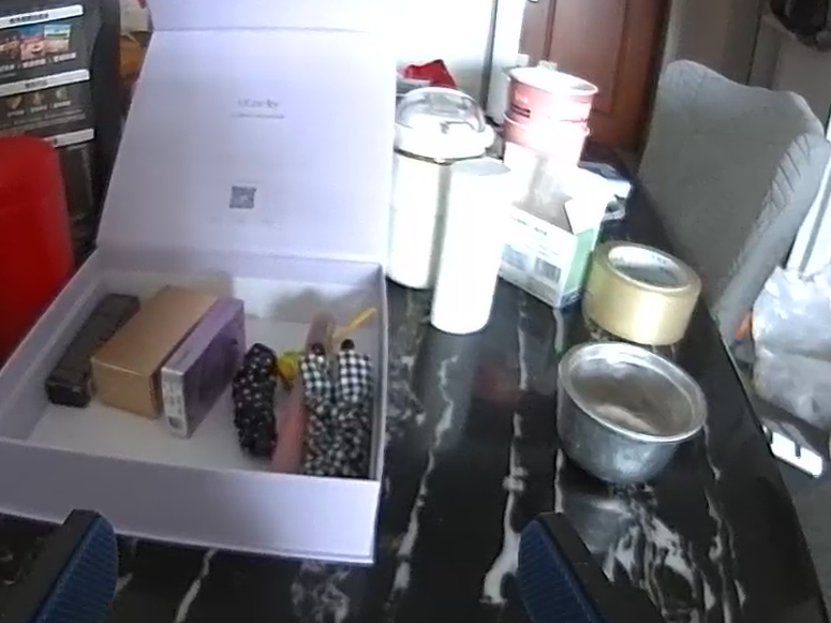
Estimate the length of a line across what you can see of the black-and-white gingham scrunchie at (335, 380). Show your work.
Physical size ≈ 3.8 cm
Edges: (306, 409), (372, 409)
Size in the image = 372 - 306 = 66 px
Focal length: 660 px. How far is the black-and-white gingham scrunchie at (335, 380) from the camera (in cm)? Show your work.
Depth = focal length × physical size / size in the image = 660 × 3.8 / 66 = 38.0 cm
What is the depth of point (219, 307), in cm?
42.8
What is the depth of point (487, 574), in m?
0.323
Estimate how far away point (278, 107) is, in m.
0.515
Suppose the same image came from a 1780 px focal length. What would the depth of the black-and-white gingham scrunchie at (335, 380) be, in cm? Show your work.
Depth = focal length × physical size / size in the image = 1780 × 3.8 / 66 = 102.5 cm
